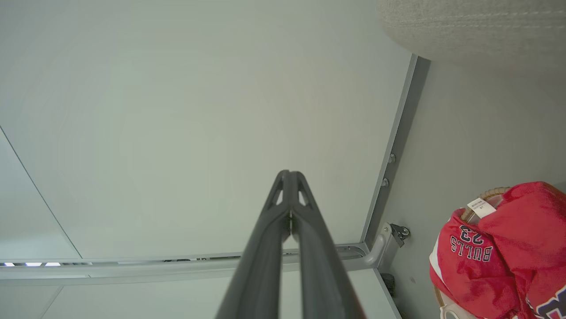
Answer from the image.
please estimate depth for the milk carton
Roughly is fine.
I can't answer that: there isn't a milk carton in the photo.
For this image, determine the depth of the spot at pixel x=47, y=223. Roughly is fine.
The depth is 74 centimetres.
Hey, which is nearer the camera, the spot at pixel x=343, y=188 or the clothing?
The clothing.
